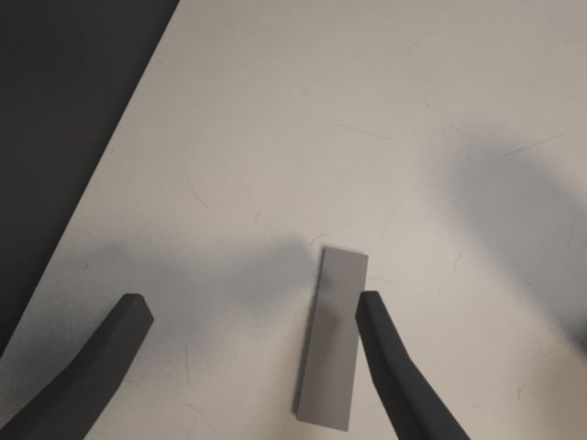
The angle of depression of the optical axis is 74°.
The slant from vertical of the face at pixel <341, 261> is 90°.
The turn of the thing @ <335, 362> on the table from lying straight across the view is 78°.
